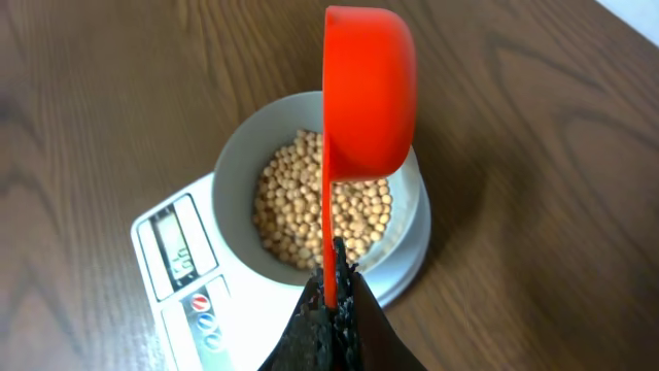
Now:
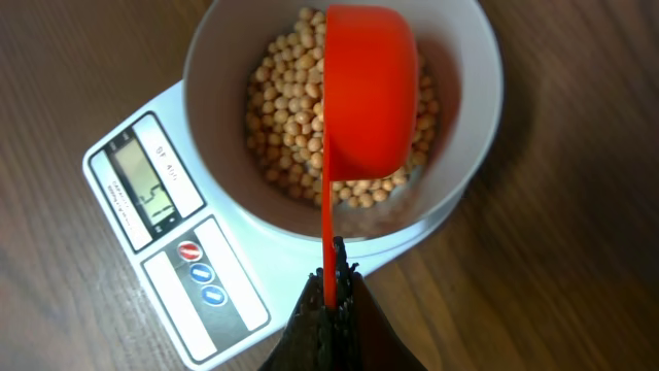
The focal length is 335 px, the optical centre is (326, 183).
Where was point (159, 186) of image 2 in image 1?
[185, 249]
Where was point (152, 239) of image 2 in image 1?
[173, 291]
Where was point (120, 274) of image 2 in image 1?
[142, 321]
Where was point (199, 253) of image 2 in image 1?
[207, 305]
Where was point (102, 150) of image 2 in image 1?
[148, 220]
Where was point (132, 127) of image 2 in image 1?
[173, 203]
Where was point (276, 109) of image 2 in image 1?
[276, 196]
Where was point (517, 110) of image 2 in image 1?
[466, 206]
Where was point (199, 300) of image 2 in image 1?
[201, 345]
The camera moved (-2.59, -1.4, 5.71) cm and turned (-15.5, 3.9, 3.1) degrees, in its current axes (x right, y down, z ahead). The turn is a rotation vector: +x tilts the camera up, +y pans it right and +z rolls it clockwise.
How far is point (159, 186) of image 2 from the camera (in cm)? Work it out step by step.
Match in image 1: (185, 249)
Lens distortion: small
Without the rotation = (185, 249) rotated by (15.5, -3.9, -3.1) degrees = (162, 166)
Disparity in y = 166 - 186 = -20 px
Pixels from centre = 166 - 183 = -17 px
Depth = (focal length × move down - pixels from centre × move ahead) / disparity = (335 × (-1.4) - (-17) × 5.71) / (-20) = (-469 - (-97.07)) / (-20) = -371.93 / (-20) = 18.6 cm
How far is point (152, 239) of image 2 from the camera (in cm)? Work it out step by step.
Match in image 1: (173, 291)
Lens distortion: small
Without the rotation = (173, 291) rotated by (15.5, -3.9, -3.1) degrees = (157, 207)
Disparity in y = 207 - 239 = -32 px
Pixels from centre = 207 - 183 = 24 px
Depth = (focal length × move down - pixels from centre × move ahead) / disparity = (335 × (-1.4) - 24 × 5.71) / (-32) = (-469 - 137.04) / (-32) = -606.04 / (-32) = 18.9 cm
